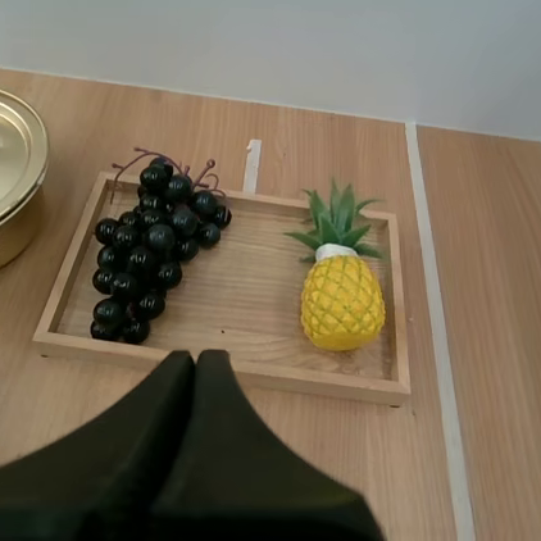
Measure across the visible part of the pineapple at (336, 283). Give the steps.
Real size ≈ 11.0 cm
Edges: (329, 203), (343, 350)
Size in the image = √((343 − 329)² + (350 − 203)²) = 148 px
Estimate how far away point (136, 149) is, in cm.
48.2
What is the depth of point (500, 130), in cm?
53.8
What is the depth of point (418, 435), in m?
0.35
